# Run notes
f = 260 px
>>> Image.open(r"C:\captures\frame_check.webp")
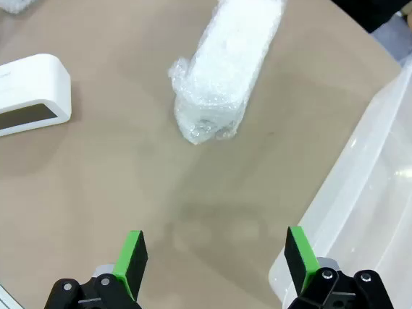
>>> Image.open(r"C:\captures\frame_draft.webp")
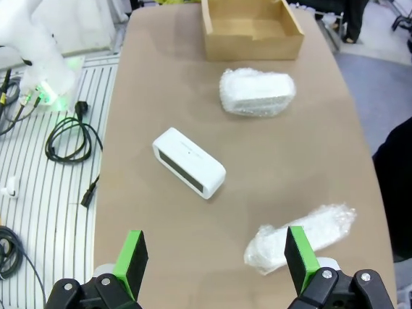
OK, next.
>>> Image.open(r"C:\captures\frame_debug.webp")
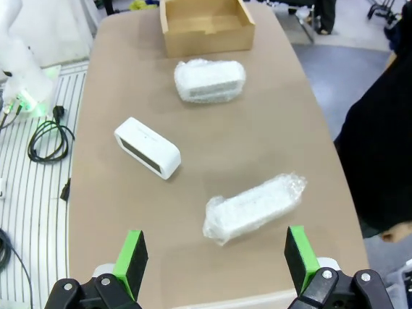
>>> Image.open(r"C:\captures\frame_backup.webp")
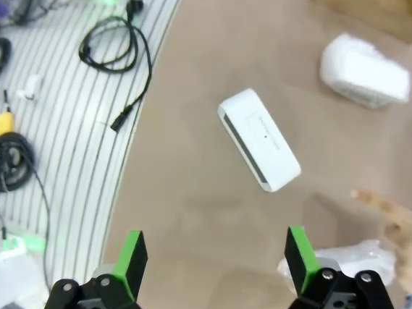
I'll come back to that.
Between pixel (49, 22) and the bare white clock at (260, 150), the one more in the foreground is the bare white clock at (260, 150).
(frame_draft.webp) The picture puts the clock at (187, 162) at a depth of 44.1 cm.
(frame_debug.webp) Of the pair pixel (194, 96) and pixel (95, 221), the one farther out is pixel (194, 96).
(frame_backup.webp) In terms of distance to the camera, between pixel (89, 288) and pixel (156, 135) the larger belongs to pixel (156, 135).
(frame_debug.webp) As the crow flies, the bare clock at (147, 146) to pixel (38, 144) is 48.0 cm.
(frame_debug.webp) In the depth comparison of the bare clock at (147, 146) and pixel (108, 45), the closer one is the bare clock at (147, 146).
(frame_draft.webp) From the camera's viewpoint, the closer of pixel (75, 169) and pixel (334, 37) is pixel (75, 169).
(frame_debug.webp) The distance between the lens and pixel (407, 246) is 130.0 cm.
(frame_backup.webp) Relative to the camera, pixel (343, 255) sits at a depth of 33.4 cm.
